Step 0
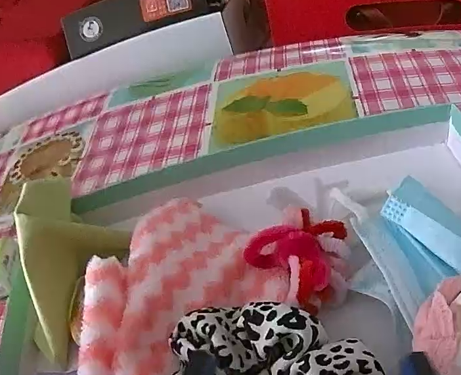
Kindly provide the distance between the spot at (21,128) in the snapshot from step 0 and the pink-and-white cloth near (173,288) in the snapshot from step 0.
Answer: 39.1 centimeters
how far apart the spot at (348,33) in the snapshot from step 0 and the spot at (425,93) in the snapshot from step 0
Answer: 19.2 centimeters
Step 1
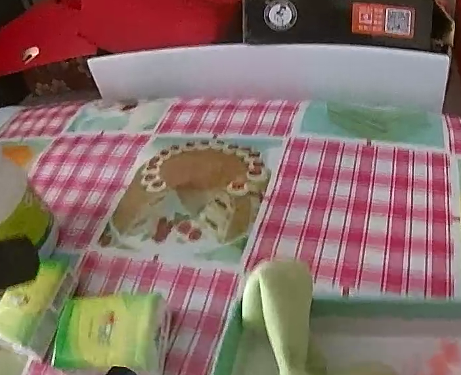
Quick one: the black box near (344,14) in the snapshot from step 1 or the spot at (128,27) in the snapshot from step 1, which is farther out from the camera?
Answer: The spot at (128,27) in the snapshot from step 1
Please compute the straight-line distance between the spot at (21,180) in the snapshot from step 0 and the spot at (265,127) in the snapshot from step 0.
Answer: 25.8 centimeters
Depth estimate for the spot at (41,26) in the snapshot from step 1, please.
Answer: 57.0 centimeters
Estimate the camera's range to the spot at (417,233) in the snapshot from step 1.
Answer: 22.6 centimeters
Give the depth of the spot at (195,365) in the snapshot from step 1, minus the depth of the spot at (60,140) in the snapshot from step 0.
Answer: -19.9 centimeters
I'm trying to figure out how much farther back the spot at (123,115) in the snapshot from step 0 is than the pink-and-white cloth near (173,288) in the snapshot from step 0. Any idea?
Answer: 20.5 centimeters
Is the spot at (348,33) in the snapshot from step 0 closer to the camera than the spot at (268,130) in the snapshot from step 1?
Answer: No
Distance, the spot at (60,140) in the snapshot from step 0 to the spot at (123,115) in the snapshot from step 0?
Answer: 7.9 centimeters
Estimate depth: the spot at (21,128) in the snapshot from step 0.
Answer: 45.9 centimeters
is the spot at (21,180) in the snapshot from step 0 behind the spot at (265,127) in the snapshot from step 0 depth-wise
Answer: Yes
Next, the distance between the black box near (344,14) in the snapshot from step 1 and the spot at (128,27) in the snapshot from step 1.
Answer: 23.9 centimeters
